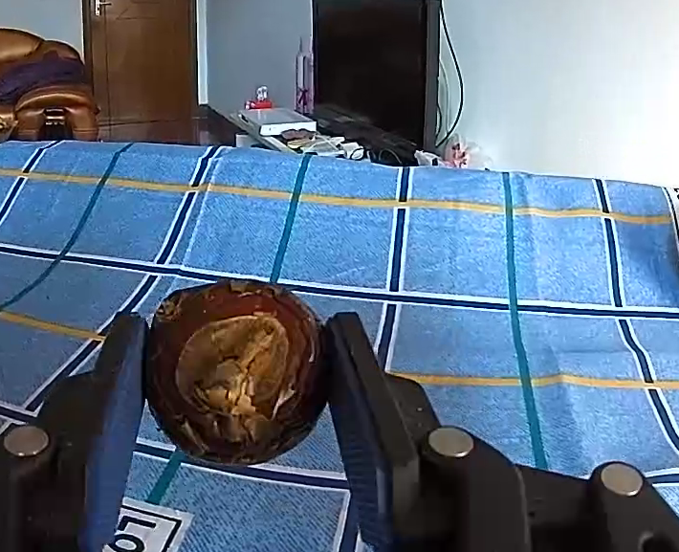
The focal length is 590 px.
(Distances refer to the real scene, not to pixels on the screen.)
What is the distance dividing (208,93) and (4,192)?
14.006 feet

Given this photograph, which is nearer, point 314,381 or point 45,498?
point 45,498

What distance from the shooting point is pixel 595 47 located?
3.980 feet

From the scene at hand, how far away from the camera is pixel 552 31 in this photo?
131.9 cm

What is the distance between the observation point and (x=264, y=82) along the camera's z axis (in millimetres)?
3207

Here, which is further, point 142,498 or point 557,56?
point 557,56

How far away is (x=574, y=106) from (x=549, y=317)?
1.137 metres

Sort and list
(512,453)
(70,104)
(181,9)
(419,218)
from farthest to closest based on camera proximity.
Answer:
1. (181,9)
2. (70,104)
3. (419,218)
4. (512,453)

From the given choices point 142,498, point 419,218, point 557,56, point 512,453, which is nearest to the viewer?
point 142,498

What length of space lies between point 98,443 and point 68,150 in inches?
17.45

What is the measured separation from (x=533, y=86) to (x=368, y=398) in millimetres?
1511

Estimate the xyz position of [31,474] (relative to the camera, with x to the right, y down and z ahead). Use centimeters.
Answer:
(-4.1, 3.0, 7.1)

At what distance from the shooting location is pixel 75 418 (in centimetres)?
8.4

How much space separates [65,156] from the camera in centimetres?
45.3

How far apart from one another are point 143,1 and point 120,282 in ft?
14.119

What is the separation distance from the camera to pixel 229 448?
0.107m

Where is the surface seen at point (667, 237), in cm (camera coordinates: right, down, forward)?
(24.8, -1.8, 39.4)

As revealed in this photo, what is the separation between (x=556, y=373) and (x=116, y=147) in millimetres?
377

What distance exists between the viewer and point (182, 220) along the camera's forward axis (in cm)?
41.3

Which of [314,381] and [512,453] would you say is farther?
[512,453]

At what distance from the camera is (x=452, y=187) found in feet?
1.396

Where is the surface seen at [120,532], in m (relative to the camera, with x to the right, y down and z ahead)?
(-0.078, 0.101, 0.199)

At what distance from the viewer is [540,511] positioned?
0.079 metres
